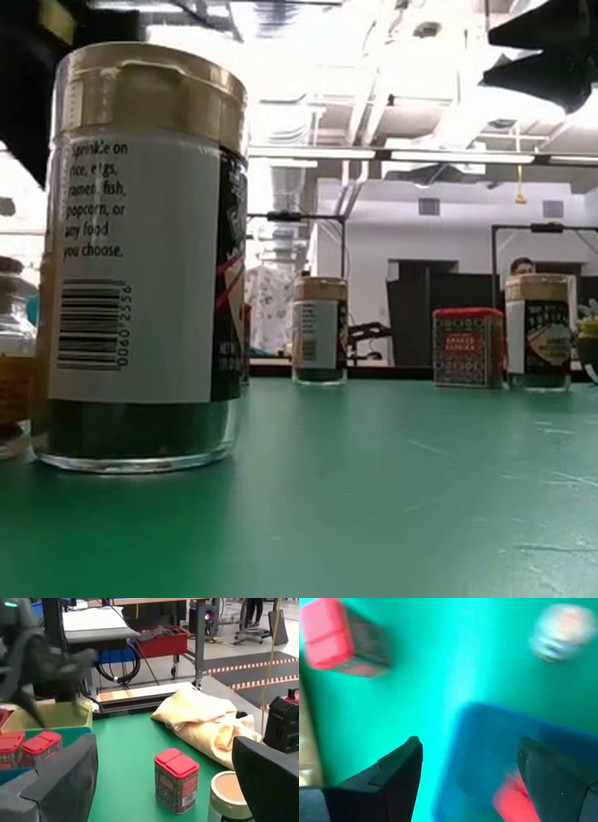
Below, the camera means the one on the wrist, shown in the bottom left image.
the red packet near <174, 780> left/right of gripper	right
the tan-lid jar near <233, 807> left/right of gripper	right
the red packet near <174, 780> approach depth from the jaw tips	247 mm
